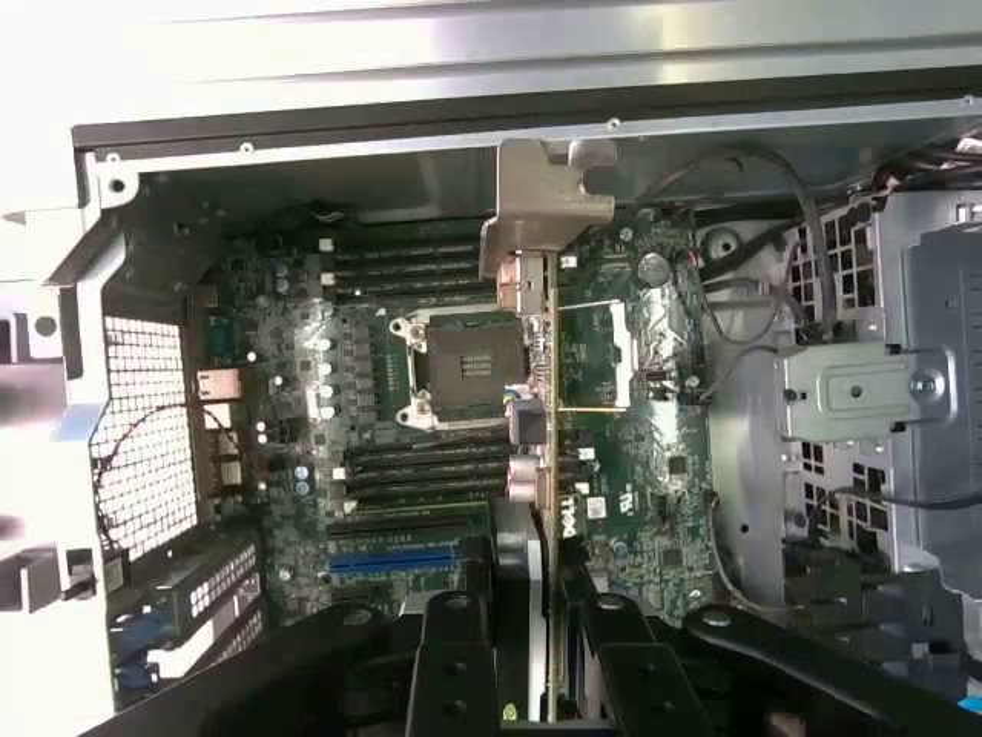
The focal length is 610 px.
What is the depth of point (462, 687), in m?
0.078
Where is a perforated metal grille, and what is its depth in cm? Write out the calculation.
Position in the image: (144, 490)
Endpoints: (129, 319), (150, 550)
Size in the image = sqrt((150 - 129)^2 + (550 - 319)^2) = 232 px
True size: about 11.2 cm
Distance = focal length * true size / size in the image = 610 * 11.2 / 232 = 29.4 cm
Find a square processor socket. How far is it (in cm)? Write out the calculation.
Position in the image: (471, 361)
Endpoints: (473, 327), (479, 404)
Size in the image = sqrt((479 - 473)^2 + (404 - 327)^2) = 77 px
True size: about 4.7 cm
Distance = focal length * true size / size in the image = 610 * 4.7 / 77 = 37.2 cm
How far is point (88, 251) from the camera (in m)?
0.231
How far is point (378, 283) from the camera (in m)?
0.371
